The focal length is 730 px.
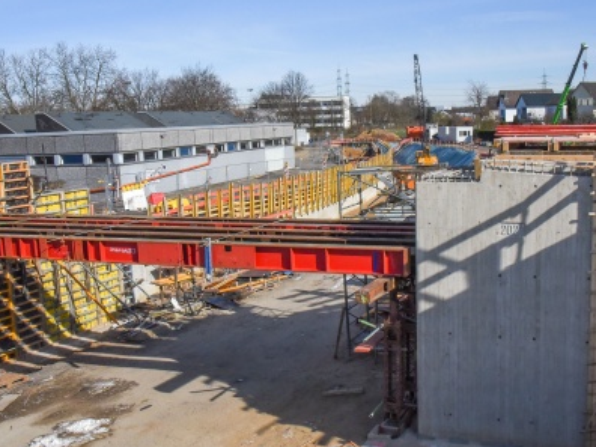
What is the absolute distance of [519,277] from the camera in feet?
38.6

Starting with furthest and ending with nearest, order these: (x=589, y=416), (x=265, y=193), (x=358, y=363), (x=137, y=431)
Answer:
1. (x=265, y=193)
2. (x=358, y=363)
3. (x=137, y=431)
4. (x=589, y=416)

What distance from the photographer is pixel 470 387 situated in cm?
1232

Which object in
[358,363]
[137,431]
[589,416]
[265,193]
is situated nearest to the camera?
[589,416]

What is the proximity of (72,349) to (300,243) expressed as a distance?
9.18 meters

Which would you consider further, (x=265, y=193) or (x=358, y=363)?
(x=265, y=193)

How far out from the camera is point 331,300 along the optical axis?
23.6 m

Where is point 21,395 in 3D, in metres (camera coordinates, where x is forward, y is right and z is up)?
(16.69, -6.18, -3.85)

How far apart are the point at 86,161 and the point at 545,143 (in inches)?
1107

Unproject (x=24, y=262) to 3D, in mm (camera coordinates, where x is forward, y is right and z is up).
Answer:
(19459, -7115, -1025)

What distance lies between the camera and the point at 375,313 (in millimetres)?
17939

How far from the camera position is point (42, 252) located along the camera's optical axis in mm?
15478

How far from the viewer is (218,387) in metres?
16.5

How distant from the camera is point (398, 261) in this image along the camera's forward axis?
41.4ft

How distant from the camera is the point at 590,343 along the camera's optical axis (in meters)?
11.5

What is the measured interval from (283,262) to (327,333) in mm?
6950

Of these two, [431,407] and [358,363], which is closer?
[431,407]

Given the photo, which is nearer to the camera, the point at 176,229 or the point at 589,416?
the point at 589,416

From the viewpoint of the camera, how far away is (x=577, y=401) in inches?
458

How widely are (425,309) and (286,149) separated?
47332 mm

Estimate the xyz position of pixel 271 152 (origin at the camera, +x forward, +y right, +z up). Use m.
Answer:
(55.90, -1.98, 5.37)

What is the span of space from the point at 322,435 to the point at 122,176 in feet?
88.1

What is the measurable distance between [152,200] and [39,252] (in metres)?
11.6
